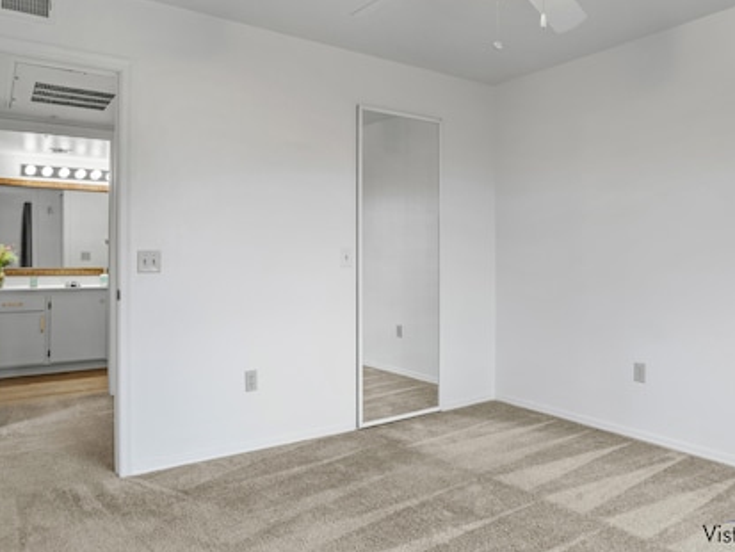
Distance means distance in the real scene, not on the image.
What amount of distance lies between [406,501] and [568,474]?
916 millimetres

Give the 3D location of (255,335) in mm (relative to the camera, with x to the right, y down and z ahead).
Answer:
(-649, 342, 3325)

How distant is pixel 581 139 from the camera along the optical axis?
3.85 metres

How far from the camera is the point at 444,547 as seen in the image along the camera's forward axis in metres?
2.22

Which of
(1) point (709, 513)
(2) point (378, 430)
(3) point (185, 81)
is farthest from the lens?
(2) point (378, 430)

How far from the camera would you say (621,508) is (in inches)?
102

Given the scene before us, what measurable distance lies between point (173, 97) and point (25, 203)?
383 centimetres

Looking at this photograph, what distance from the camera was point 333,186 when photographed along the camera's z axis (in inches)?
141

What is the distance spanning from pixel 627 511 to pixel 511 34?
2.59m

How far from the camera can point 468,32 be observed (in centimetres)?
334

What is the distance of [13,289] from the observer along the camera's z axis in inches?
203

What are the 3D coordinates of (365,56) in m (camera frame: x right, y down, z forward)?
(-0.01, -1.43, 3.71)

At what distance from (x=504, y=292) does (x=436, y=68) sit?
5.62 feet

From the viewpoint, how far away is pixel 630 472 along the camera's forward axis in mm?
3011

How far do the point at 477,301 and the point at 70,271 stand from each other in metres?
4.19

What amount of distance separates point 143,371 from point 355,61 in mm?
2267

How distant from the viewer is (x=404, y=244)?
399 centimetres

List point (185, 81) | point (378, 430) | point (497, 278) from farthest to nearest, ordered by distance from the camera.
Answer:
point (497, 278) → point (378, 430) → point (185, 81)

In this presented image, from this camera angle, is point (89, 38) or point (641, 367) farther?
point (641, 367)

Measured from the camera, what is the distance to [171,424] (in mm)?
3052

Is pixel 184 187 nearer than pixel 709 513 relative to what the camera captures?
No

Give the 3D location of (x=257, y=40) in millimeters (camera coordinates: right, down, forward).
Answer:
(-636, -1357, 3269)

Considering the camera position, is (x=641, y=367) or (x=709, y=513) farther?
(x=641, y=367)
